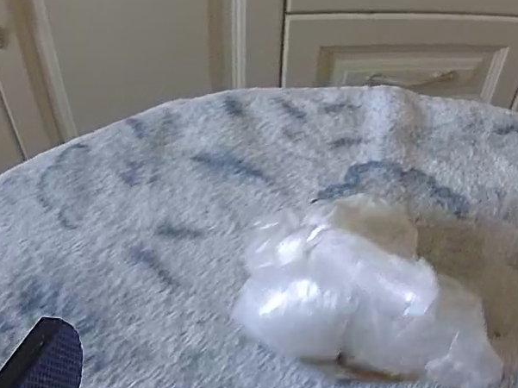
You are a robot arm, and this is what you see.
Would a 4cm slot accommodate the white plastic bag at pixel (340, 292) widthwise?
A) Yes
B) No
B
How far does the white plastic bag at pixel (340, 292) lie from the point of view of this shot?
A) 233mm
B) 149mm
B
